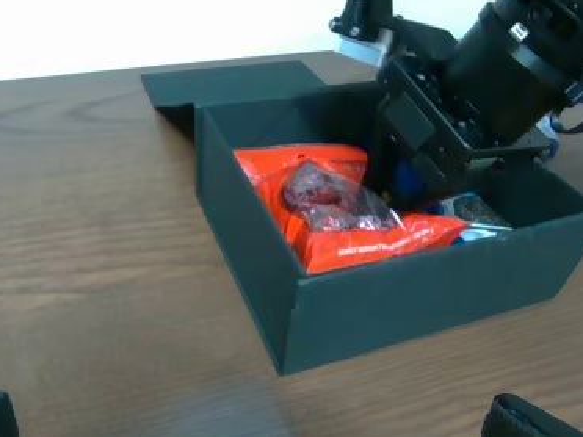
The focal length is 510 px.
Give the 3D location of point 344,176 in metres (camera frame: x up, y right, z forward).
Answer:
(0.028, 0.035, 0.352)

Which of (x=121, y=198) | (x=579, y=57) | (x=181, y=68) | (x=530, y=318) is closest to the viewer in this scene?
(x=579, y=57)

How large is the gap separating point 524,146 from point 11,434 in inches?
10.72

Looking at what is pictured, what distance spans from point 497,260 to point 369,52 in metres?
0.14

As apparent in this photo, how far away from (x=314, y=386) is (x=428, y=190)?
0.409 feet

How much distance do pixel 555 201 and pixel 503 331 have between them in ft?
0.29

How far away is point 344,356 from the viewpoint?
295 mm

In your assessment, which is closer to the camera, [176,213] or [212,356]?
[212,356]

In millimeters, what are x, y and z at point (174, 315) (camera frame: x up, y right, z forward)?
(-60, -73, 309)

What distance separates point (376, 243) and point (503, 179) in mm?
131

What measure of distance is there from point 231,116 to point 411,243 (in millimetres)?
159

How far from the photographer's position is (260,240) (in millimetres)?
279

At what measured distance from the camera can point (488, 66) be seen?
10.08 inches

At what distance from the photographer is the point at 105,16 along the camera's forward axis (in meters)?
0.56

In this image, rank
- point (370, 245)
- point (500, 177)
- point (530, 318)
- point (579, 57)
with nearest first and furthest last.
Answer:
point (579, 57), point (370, 245), point (530, 318), point (500, 177)

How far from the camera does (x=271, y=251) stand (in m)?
0.27

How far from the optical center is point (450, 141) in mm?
256

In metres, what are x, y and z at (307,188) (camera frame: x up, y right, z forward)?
(0.018, 0.009, 0.309)

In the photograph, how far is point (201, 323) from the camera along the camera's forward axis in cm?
30.8

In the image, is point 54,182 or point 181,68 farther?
point 181,68

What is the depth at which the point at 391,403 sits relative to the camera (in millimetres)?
280

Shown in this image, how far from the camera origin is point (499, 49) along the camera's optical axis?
0.25 meters

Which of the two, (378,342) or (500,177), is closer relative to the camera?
(378,342)
